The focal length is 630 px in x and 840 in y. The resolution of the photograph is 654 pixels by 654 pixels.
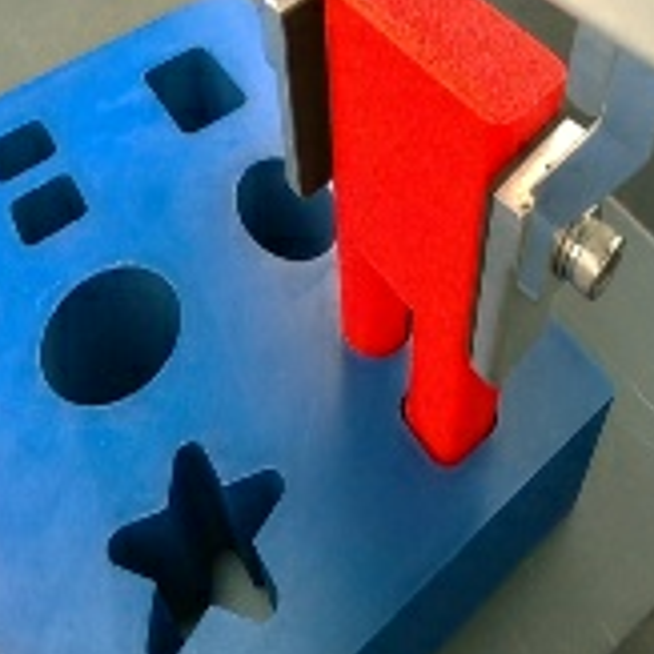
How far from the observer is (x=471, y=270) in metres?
0.12

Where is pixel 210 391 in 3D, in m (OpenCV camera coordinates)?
(-0.033, 0.014, 0.181)

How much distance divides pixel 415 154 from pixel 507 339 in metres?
0.03

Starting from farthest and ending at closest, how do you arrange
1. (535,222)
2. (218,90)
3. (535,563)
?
(218,90) > (535,563) > (535,222)

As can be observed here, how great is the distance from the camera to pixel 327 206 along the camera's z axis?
9.14 inches

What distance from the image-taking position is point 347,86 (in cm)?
13.3

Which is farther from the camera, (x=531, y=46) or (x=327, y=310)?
(x=327, y=310)

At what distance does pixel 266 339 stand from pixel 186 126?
0.13m

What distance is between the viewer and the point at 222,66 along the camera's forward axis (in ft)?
0.86

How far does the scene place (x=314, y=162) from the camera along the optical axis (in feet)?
0.51

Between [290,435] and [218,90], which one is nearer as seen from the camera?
[290,435]

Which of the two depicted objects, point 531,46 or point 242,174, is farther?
point 242,174

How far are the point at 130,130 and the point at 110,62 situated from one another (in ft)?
0.13

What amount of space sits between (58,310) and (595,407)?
0.16 meters

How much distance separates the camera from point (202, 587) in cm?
19.1

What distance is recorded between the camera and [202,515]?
19.3 cm

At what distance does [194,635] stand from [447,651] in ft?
0.28

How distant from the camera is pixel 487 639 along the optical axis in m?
0.19

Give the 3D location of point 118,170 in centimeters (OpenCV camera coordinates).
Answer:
(-7.4, -4.2, 23.3)

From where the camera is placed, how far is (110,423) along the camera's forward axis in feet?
0.58

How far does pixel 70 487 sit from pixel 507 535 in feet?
0.39

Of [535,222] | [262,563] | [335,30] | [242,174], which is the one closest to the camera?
[535,222]

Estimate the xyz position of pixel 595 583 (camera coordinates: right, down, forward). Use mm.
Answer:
(88, 63, 196)
